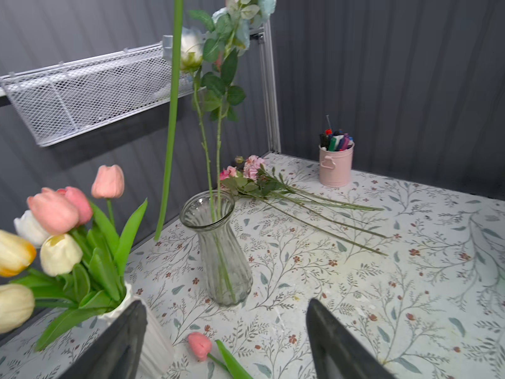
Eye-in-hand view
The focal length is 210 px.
Along where the gripper points, the separation between its tips and the white vase seen at (157, 349) is 13.5 centimeters.
The lateral correction needed for the pink tulip seen at (73, 194) is to the left.
With respect to the fingers, the white vase seen at (157, 349) is located on the left.
To be level with the coral-pink tulip seen at (54, 211), the gripper must still advance 12.0 centimeters.
